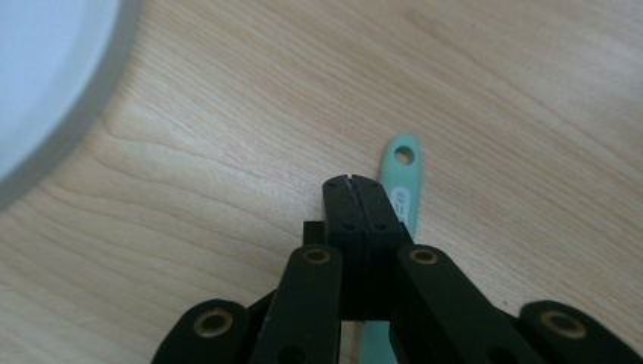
does the table at column 530, row 91 sit further than 80mm away from the lens
(Y/N)
=> Y.
Compute the depth of the surface at column 270, row 152 in camera coordinates. Measure in mm.
=> 122mm.
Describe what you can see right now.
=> My black gripper is in front of me with its fingers closed, over a light wood-grain surface. Partly hidden behind it is a mint-green item with a rounded handle that has a hole at the end and a small pale label. In the upper left corner, part of a pale, round-edged object is visible.
What's the camera depth reading for the surface at column 294, row 88 (mm)?
=> 128mm.
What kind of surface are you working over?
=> I'm over a light surface with a wood-grain pattern.
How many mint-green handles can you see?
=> I can see one mint-green handle.
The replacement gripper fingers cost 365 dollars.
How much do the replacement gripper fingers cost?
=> The replacement gripper fingers cost 365 dollars.
How far into the scene is the surface at column 493, row 105, counting from the camera (mm)?
=> 131mm.
